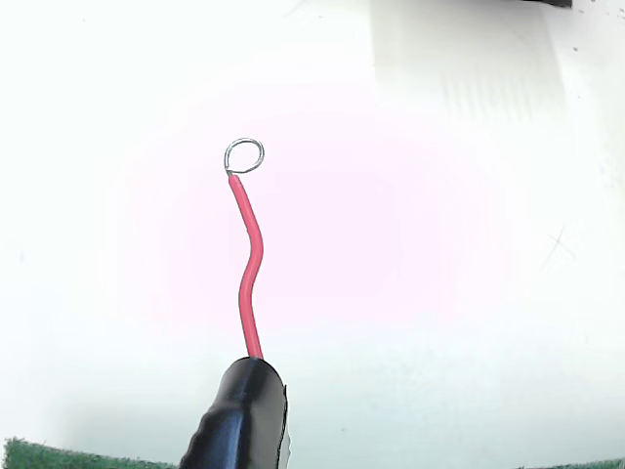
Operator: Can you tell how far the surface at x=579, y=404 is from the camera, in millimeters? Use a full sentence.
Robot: The surface at x=579, y=404 lies at roughly 229 millimeters from the camera.
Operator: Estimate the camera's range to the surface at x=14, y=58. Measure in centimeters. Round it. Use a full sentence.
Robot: The surface at x=14, y=58 has a depth from the camera of 29 centimeters.
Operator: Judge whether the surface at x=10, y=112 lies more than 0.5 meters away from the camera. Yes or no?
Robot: No
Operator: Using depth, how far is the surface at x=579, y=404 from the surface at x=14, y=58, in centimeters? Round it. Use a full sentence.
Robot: Measured point to point, the surface at x=579, y=404 and the surface at x=14, y=58 are 30 centimeters apart.
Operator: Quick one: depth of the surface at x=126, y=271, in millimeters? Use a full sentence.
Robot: The estimated depth of the surface at x=126, y=271 from the camera is 247 millimeters.
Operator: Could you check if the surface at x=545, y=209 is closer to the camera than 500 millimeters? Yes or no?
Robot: Yes
